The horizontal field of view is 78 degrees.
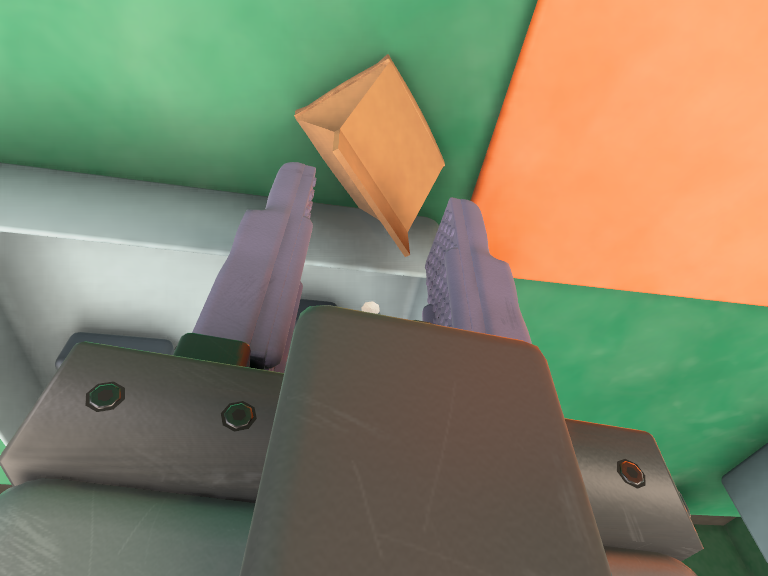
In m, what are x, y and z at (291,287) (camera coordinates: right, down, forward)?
(-0.020, 0.000, 0.104)

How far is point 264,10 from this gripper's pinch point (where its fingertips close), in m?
0.085

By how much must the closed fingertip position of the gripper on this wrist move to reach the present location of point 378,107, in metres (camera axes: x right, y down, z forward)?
(0.001, -0.041, 0.013)

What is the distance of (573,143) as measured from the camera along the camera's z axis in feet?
0.651

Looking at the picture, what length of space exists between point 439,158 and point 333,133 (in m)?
0.058

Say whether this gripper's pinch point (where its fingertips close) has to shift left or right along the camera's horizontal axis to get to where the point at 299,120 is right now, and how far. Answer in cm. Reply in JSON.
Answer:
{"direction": "left", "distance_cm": 3.0}

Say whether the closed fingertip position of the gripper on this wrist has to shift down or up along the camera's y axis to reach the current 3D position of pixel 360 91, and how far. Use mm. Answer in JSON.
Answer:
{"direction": "up", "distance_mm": 50}

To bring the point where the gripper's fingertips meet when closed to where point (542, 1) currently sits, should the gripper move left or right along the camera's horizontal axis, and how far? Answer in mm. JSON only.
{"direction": "right", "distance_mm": 57}

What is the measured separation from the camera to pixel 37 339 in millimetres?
272

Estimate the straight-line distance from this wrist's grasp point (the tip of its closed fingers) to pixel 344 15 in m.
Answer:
0.076

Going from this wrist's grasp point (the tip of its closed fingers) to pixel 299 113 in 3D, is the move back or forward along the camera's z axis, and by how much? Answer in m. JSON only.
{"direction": "forward", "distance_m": 0.030}

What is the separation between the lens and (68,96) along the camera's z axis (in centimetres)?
18.5

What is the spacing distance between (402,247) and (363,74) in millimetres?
67

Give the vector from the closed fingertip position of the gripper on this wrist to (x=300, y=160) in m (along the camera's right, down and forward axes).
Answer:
(-0.033, -0.032, 0.050)

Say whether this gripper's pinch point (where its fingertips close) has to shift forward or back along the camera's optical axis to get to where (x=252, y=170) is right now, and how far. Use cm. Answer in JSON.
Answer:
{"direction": "forward", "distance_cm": 5.2}

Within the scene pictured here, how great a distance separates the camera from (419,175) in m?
0.189

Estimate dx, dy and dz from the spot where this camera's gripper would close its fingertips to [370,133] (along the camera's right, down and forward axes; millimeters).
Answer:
(-2, -31, 10)

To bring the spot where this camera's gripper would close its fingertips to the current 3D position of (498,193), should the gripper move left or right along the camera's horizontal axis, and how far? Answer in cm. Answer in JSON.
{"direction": "right", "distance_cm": 5.4}

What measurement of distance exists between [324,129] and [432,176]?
0.052m

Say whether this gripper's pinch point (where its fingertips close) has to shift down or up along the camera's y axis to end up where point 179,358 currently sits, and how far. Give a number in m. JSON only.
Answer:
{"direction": "down", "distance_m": 0.033}
